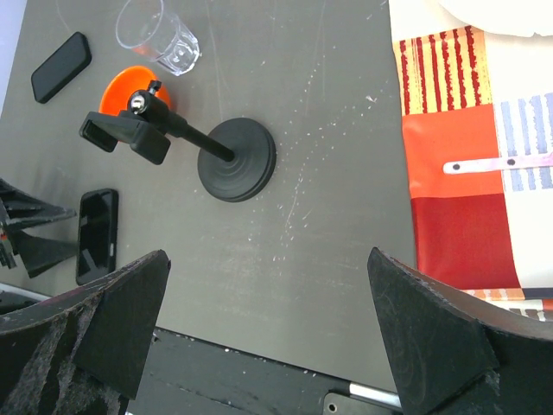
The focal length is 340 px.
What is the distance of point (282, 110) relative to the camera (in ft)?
1.430

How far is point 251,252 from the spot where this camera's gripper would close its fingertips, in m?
0.276

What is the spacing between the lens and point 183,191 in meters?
0.481

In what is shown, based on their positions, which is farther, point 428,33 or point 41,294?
point 41,294

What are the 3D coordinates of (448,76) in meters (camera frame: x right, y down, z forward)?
(0.182, -0.142, 0.355)

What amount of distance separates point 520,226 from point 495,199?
0.032 metres

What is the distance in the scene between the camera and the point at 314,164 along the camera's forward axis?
40.6cm

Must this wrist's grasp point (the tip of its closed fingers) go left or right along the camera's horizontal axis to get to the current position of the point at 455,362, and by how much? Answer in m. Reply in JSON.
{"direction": "right", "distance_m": 0.046}

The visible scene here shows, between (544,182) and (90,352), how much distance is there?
371mm

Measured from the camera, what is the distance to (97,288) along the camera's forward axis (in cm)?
9.7

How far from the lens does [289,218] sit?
1.342 ft

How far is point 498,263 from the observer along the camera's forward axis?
30.6cm

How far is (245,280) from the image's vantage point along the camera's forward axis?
0.419 metres

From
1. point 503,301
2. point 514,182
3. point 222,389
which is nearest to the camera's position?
point 503,301

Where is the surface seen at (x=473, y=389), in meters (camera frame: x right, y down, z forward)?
(0.043, 0.039, 0.073)

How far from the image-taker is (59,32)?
67.9 cm

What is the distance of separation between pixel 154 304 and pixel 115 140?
223 millimetres

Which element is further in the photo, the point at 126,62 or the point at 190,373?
the point at 126,62

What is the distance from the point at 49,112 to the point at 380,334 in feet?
2.290

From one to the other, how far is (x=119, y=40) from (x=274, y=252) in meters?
0.356

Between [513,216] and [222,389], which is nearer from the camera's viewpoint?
[513,216]

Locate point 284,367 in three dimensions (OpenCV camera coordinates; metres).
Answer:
(0.009, 0.178, 0.381)

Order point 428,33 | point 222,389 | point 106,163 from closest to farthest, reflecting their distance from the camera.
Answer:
point 428,33 → point 222,389 → point 106,163

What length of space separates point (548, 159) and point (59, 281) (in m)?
0.683

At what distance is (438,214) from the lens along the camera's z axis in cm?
33.3

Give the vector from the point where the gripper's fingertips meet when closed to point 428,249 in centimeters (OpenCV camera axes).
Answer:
(15.2, 1.8, 18.0)

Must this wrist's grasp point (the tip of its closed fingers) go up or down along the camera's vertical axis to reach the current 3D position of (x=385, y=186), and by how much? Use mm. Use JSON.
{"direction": "up", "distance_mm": 46}
